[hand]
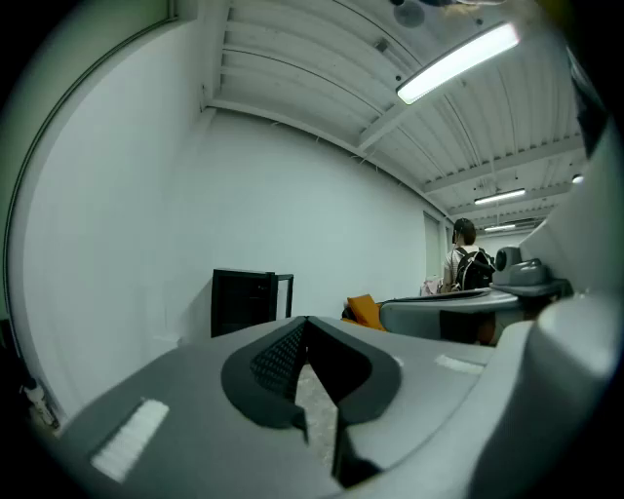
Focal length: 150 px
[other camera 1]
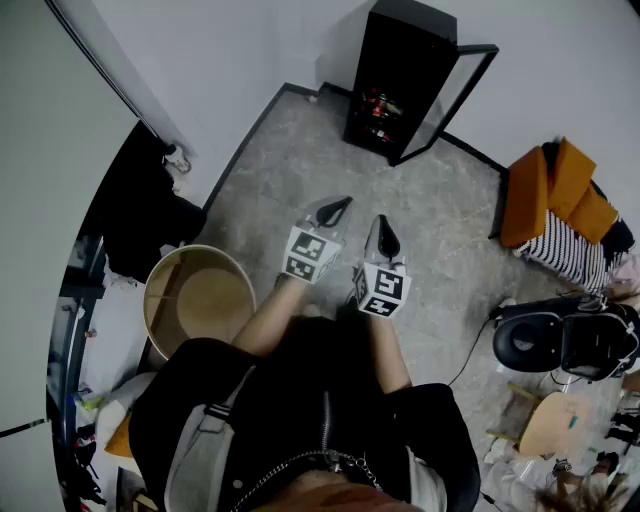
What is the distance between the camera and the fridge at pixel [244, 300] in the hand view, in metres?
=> 1.09m
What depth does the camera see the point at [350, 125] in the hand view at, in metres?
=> 1.55m
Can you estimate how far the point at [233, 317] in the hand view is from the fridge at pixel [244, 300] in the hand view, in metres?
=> 0.17m
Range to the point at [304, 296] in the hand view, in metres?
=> 1.42m
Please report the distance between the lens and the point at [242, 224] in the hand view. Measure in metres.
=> 1.22m
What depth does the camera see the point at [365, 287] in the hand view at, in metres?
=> 1.76m
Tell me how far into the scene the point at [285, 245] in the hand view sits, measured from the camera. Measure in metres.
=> 1.38m
